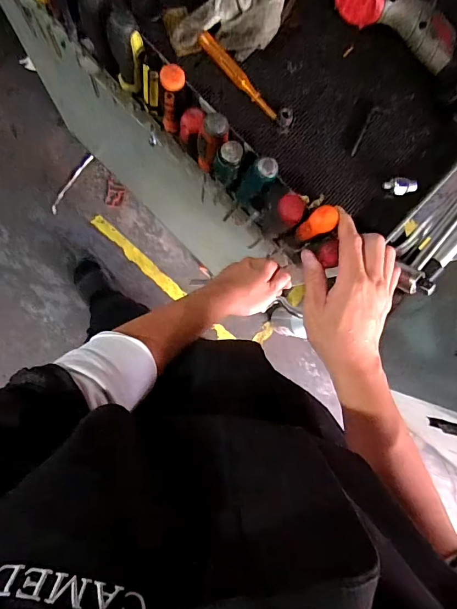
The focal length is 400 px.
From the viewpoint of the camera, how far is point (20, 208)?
1318 mm

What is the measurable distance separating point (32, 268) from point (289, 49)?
3.751 ft

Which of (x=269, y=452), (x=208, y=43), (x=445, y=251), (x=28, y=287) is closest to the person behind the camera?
(x=269, y=452)

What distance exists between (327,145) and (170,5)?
224mm

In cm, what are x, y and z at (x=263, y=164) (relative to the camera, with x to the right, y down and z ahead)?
(3.3, -13.0, 37.5)

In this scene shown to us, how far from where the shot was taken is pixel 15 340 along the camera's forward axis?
133.0 cm

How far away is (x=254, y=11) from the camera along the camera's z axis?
1.348 ft

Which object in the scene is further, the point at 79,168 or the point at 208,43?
the point at 79,168

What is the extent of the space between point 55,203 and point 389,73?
1166 millimetres

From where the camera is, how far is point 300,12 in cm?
44.7

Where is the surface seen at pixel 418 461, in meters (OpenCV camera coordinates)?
(0.172, 0.143, 0.364)

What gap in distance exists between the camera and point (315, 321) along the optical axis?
377mm

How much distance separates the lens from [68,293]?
1350mm

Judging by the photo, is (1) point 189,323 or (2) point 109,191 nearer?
(1) point 189,323

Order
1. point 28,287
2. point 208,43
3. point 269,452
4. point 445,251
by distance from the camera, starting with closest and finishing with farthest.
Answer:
point 269,452 → point 208,43 → point 445,251 → point 28,287

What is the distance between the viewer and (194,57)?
427mm

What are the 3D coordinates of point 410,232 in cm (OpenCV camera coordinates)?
(21.9, -8.7, 48.4)

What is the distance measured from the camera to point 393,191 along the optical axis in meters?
0.444

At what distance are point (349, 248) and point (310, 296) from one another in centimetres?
5.8

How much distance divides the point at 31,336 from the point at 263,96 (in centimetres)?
118.6

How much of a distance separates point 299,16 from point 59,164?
111.2 centimetres

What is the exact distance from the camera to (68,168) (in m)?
1.347
